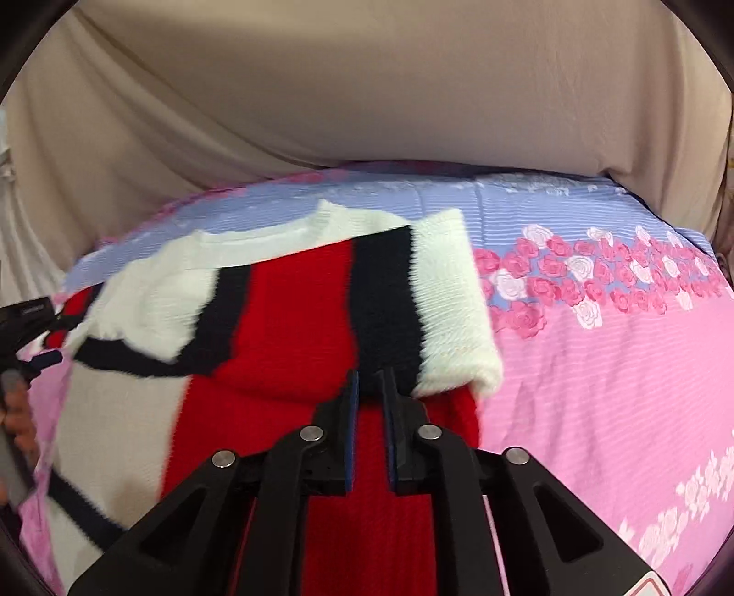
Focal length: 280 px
Prompt: Of the spot at (512,324) and the spot at (319,237), which is a longer way from the camera?
a) the spot at (319,237)
b) the spot at (512,324)
Response: a

Prompt: Now find how far the spot at (286,455) is from the spot at (329,64).
a) 0.237 metres
b) 0.365 metres
c) 0.154 metres
Response: b

Prompt: Depth of the spot at (329,64) from the viewer?
a) 0.160 metres
b) 0.239 metres
c) 0.355 metres
d) 0.108 metres
Response: b

Prompt: Distance, the spot at (319,237) to the spot at (559,224)?
a) 0.436 metres
b) 0.683 metres
c) 0.178 metres
d) 0.279 metres
Response: d

Prompt: I want to know how far the spot at (233,414) is from the spot at (512,324).
a) 1.011 metres
b) 0.221 metres
c) 0.472 metres
d) 0.103 metres
Response: b

Prompt: Of the spot at (559,224) and the spot at (217,486), is the latter farther from the camera?
a) Yes
b) No
Response: b

